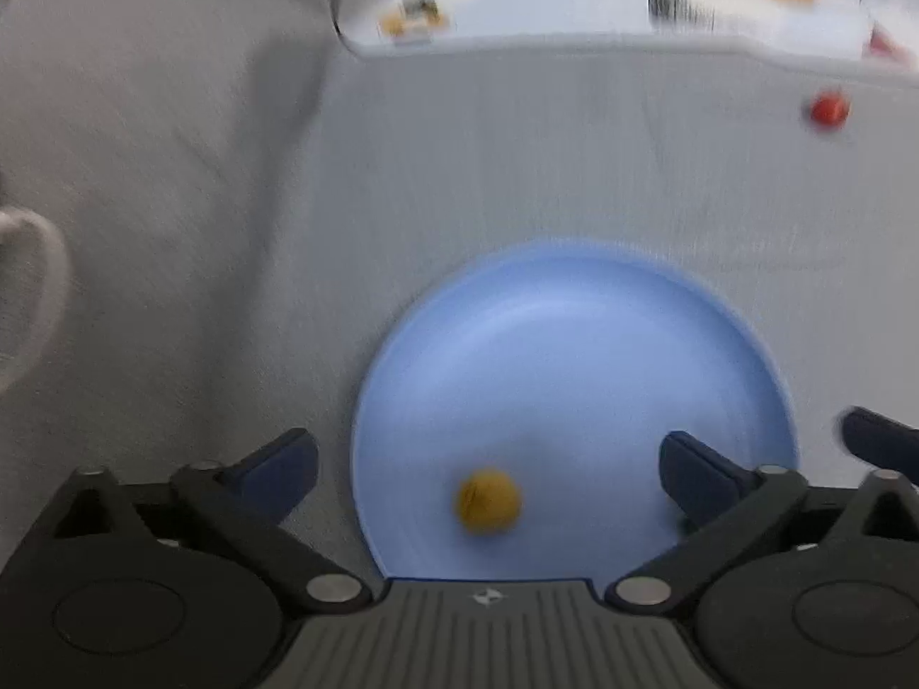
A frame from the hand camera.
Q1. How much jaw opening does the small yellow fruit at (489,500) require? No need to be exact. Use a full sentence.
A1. From the image, the width of the small yellow fruit at (489,500) is estimated at 1 inch.

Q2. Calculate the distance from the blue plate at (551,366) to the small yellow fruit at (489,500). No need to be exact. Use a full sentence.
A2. The actual distance between the blue plate at (551,366) and the small yellow fruit at (489,500) is close to 3 inches.

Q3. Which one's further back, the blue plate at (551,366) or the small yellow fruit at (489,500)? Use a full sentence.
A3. Of the blue plate at (551,366) and the small yellow fruit at (489,500), the more distant from the viewpoint is the blue plate.

